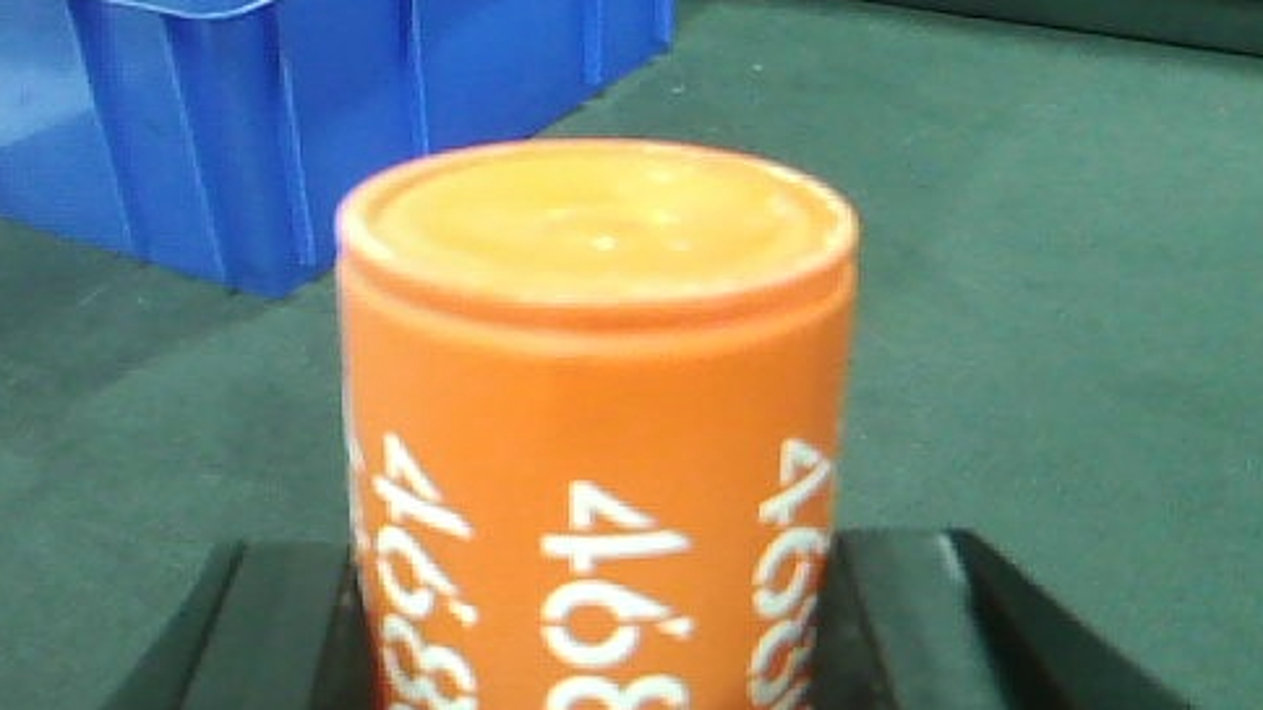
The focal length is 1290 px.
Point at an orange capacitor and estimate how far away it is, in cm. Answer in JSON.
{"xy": [598, 468], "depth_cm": 9.0}
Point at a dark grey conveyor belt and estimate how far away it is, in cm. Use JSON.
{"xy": [1050, 262], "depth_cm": 66.8}
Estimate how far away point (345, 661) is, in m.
0.101
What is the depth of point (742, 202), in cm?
10.6
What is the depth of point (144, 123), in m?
0.634
